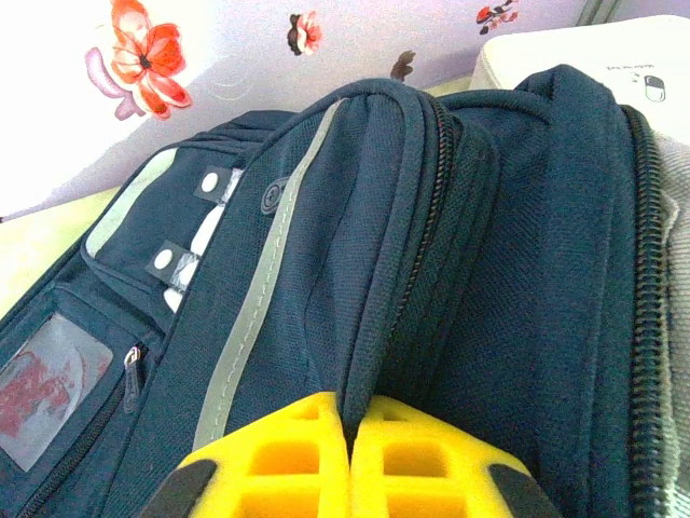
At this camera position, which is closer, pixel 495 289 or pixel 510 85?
pixel 495 289

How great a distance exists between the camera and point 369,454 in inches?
2.54

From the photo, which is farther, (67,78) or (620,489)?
(67,78)

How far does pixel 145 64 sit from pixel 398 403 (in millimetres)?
408

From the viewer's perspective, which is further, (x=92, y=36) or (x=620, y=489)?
(x=92, y=36)

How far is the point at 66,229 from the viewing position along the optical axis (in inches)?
16.31

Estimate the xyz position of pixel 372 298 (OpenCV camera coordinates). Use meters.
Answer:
(0.006, 0.008, 0.085)

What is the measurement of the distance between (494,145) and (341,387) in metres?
0.071

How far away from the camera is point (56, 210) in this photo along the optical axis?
1.398 ft

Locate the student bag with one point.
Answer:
(356, 237)

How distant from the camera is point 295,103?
1.600ft

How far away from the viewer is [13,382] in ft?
0.933

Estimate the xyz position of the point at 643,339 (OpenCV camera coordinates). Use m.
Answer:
(0.054, 0.014, 0.075)

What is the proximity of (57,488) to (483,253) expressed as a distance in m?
0.275

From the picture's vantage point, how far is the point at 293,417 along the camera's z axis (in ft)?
0.254

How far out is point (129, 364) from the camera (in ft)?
0.877

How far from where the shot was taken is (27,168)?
400 mm

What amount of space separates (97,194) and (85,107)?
0.092m
